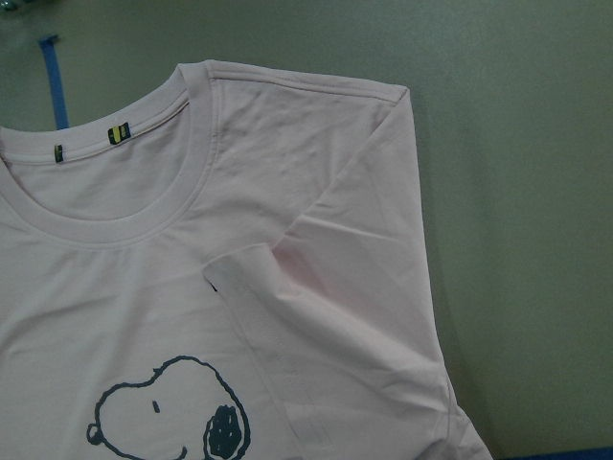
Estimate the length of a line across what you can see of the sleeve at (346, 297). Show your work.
Actual span ≈ 13.0 cm
Edges: (236, 322), (428, 279)
Span in the image = √((428 - 236)² + (322 - 279)²) = 197 px
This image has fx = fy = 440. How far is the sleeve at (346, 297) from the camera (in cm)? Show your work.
Depth = focal length · actual span / span in the image = 440 · 13.0 / 197 = 29.0 cm
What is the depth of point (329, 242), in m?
0.29
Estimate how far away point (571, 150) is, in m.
0.26
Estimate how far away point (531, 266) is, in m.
0.27
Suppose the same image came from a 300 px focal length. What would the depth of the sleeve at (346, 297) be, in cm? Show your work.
Depth = focal length · actual span / span in the image = 300 · 13.0 / 197 = 19.8 cm
